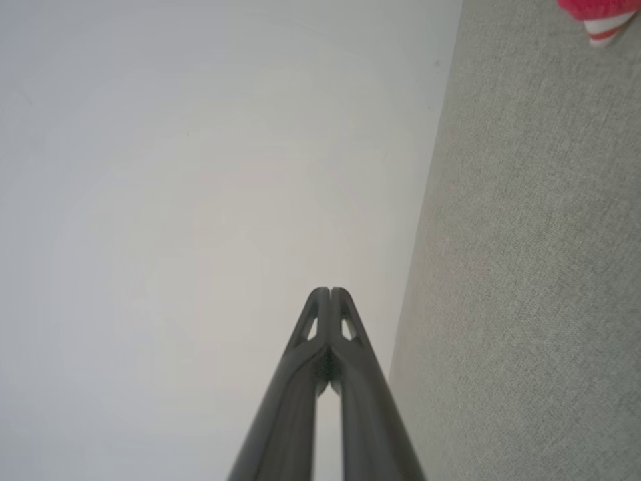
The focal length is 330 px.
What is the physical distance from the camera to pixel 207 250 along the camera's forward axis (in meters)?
0.698

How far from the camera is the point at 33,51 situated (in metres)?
0.527

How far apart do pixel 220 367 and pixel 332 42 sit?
753mm

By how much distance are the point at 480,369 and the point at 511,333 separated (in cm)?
4.6

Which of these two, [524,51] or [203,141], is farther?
[203,141]

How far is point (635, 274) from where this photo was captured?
0.404 feet

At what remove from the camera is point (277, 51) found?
0.546 meters

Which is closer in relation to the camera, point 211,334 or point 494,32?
point 494,32

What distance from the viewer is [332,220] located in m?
0.685

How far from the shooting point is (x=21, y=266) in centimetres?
63.6

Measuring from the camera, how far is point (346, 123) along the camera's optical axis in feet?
1.971

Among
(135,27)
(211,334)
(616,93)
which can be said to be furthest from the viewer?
(211,334)

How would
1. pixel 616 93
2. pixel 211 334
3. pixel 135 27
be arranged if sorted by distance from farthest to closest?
1. pixel 211 334
2. pixel 135 27
3. pixel 616 93

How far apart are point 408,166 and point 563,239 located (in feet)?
1.656

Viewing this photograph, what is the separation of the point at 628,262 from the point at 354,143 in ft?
1.733

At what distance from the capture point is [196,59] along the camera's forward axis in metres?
0.547

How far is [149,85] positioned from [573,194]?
0.615 m

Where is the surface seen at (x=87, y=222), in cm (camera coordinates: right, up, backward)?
(-45.8, 3.6, -65.5)

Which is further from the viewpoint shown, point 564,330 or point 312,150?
point 312,150

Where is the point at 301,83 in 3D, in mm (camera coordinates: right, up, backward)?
(-32, 261, -568)

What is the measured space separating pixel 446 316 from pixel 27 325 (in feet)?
2.732

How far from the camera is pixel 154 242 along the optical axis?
683 millimetres

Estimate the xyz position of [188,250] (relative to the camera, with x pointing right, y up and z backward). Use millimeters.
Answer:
(-275, -20, -695)
